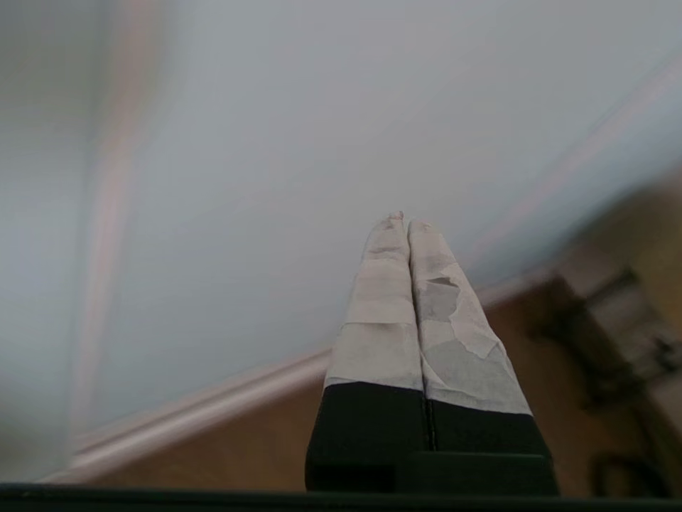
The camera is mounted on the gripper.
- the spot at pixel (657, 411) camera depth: 147 centimetres
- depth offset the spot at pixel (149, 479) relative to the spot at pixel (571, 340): -81 centimetres
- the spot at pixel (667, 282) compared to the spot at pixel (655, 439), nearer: The spot at pixel (667, 282)
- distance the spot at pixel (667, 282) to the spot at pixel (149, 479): 126 centimetres
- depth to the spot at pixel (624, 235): 148 centimetres
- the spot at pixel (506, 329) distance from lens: 153 centimetres
